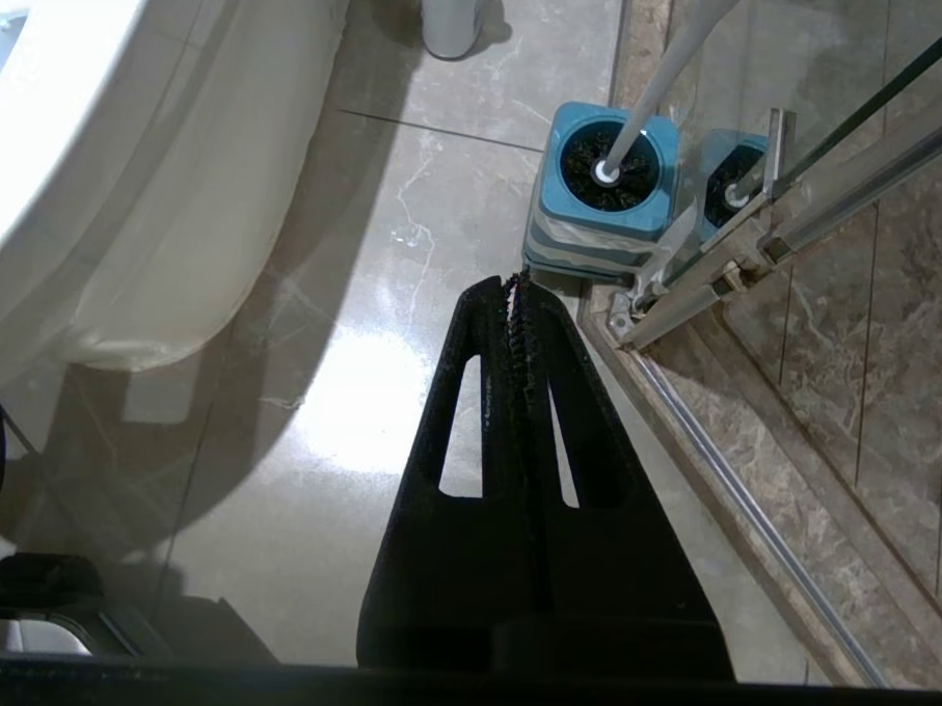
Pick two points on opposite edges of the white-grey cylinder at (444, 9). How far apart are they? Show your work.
Real size ≈ 5.6 cm
Edge pixels: (422, 9), (481, 9)
Size in pixels = 481 - 422 = 59 px
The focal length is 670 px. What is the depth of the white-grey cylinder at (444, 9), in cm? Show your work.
Distance from the camera = focal length · real size / size in pixels = 670 · 5.6 / 59 = 63.6 cm
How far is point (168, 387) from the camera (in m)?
0.63
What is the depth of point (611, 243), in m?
0.52
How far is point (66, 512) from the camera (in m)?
0.61
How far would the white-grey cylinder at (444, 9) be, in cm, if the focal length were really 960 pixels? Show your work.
Distance from the camera = focal length · real size / size in pixels = 960 · 5.6 / 59 = 91.1 cm
